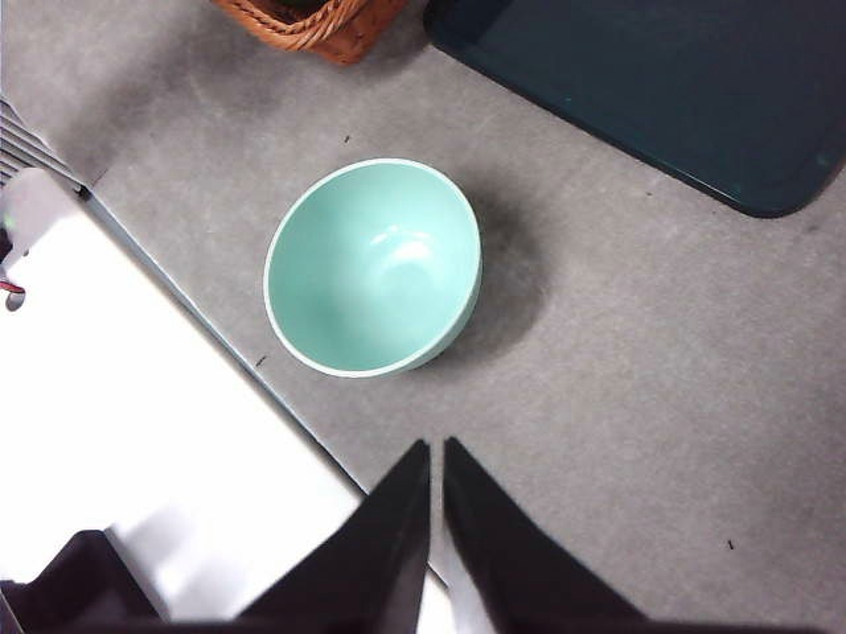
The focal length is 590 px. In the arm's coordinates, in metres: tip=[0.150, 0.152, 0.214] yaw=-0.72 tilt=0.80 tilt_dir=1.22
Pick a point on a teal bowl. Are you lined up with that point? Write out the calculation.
Teal bowl: pixel (373, 268)
Where the gripper would land if lowered vertically: (567, 507)
Error right in the picture ~ -0.105 m
Error up in the picture ~ 0.137 m
Picture right, in the arm's axes = (cos(yaw), sin(yaw)) = (cos(-0.72), sin(-0.72)) = (0.752, -0.659)
Picture up, in the arm's axes = (-sin(yaw), cos(yaw)) = (0.659, 0.752)
Move = error right * picture right + error up * picture up = -0.105 * (0.752, -0.659) + 0.137 * (0.659, 0.752) = (0.011, 0.172) m
Target = tip + move = (0.150, 0.152) + (0.011, 0.172) = (0.161, 0.324) m
Length of the move = sqrt(0.011**2 + 0.172**2) = 0.172 m
Lined up (within 0.02 m)? 0.172 >= 0.02, so no
